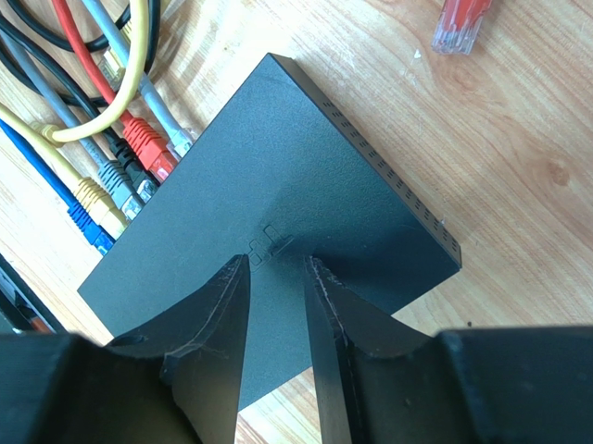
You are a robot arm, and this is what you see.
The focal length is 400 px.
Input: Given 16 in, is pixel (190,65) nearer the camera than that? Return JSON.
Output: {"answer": true}
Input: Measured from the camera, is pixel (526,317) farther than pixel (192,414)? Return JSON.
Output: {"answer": true}
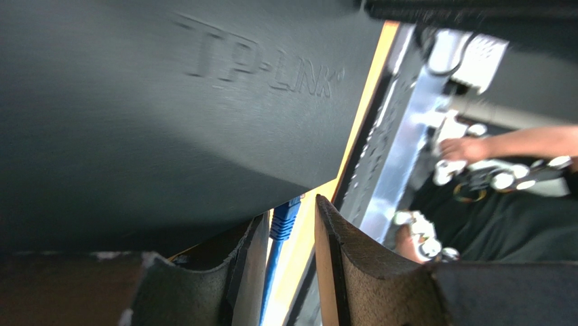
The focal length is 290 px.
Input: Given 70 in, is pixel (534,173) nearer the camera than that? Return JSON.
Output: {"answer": true}
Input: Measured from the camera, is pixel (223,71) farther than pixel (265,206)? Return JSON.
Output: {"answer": false}
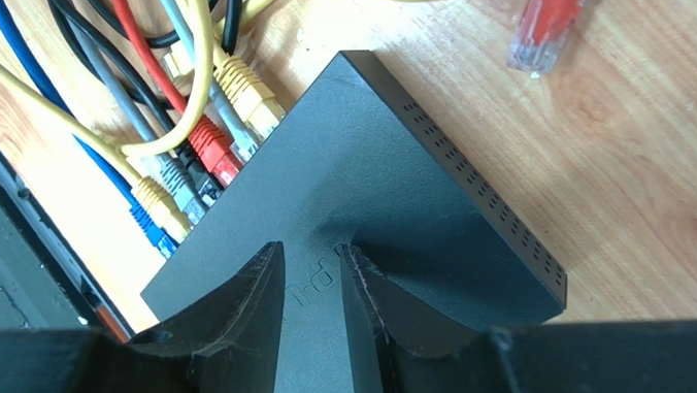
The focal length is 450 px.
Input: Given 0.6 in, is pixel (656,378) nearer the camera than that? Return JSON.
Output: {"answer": false}
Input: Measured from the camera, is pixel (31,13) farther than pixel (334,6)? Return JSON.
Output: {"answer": true}
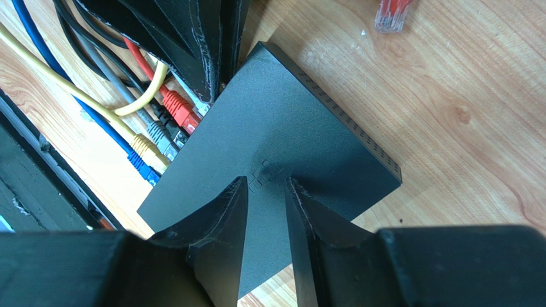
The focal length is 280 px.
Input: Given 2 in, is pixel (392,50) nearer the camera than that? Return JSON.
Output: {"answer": false}
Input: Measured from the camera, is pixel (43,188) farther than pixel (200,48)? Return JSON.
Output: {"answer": true}
